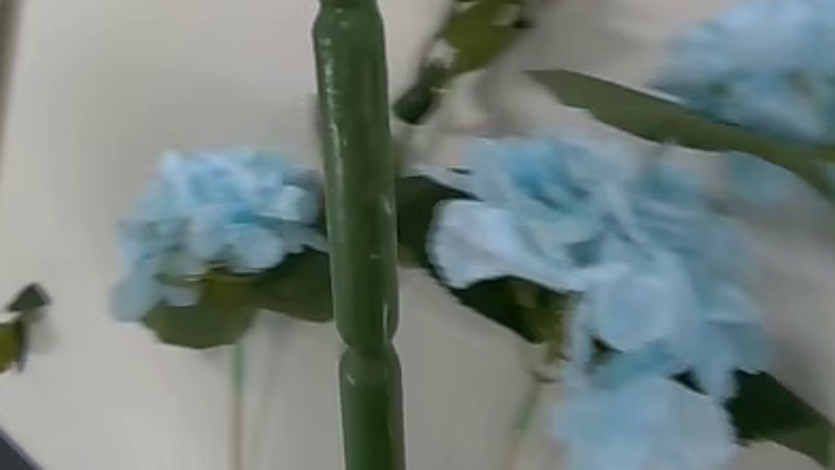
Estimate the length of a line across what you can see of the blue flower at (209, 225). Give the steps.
Actual span ≈ 7.4 cm
Opposite edges: (188, 153), (222, 269)
Span in pixels = √((222 - 188)² + (269 - 153)²) = 121 px
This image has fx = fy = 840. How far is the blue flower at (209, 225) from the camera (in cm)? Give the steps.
Distance from the camera = focal length · actual span / span in pixels = 840 · 7.4 / 121 = 51.4 cm
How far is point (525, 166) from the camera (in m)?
0.343
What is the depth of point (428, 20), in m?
0.480
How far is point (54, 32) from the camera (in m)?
0.778
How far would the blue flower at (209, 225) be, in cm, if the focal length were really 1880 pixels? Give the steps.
Distance from the camera = focal length · actual span / span in pixels = 1880 · 7.4 / 121 = 115.0 cm
